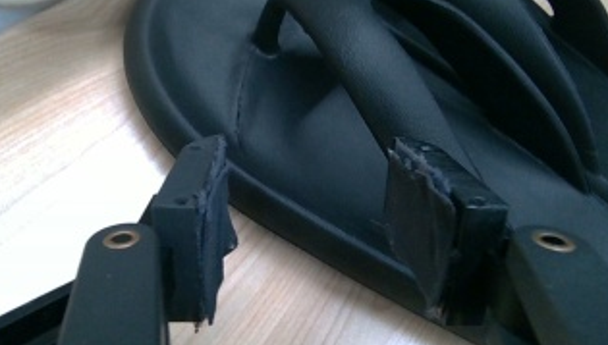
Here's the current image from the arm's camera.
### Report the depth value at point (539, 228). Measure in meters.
Around 0.077 meters.

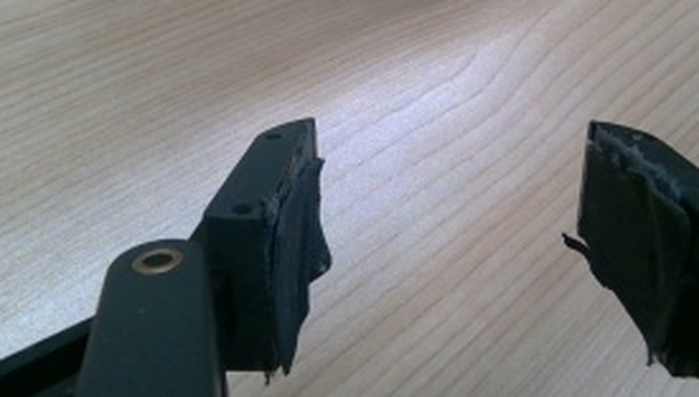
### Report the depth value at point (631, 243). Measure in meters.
Around 0.085 meters.

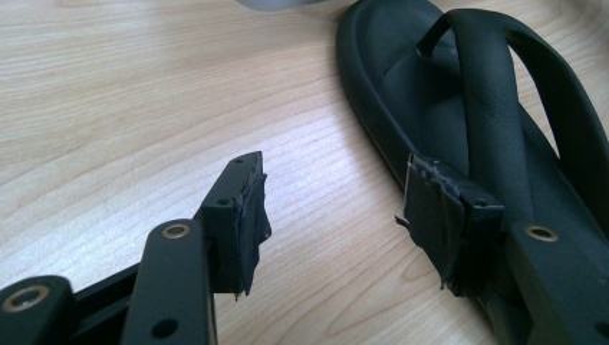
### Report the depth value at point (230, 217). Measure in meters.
Around 0.075 meters.

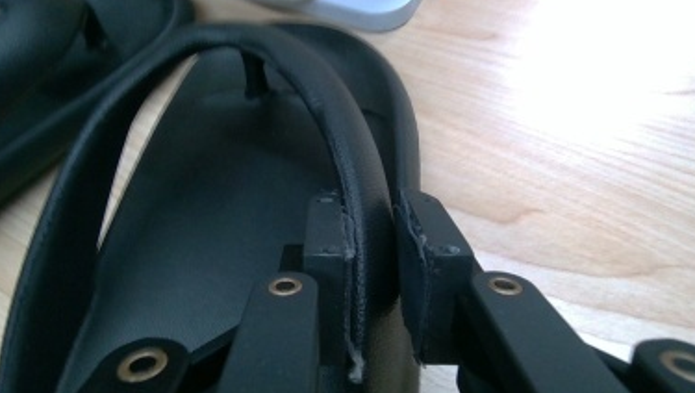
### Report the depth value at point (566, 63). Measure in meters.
Around 0.213 meters.

